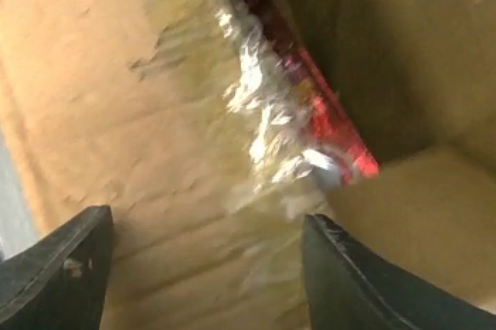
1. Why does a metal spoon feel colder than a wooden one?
Metal conducts heat away from your hand faster than wood does.
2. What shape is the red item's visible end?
It narrows to a pointed corner.
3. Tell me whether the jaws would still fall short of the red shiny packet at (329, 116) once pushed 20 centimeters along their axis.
no
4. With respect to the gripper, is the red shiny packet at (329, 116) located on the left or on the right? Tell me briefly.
Compared with the jaws, the red shiny packet at (329, 116) is off to the right.
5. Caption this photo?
A gripper hovers over a taped cardboard box with something shiny and red inside.
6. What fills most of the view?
Brown cardboard with clear tape
